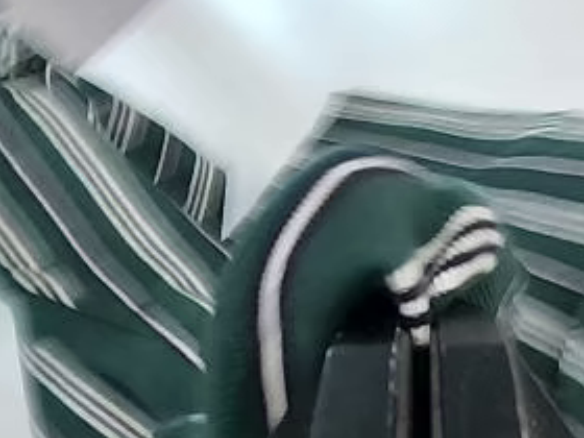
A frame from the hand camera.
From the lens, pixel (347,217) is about 87 millimetres away.
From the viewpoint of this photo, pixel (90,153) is 241 millimetres away.
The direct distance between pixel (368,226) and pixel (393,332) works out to 17 millimetres.
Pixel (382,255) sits 83 millimetres from the camera.
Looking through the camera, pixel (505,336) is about 73 millimetres away.
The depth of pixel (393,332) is 75 millimetres.
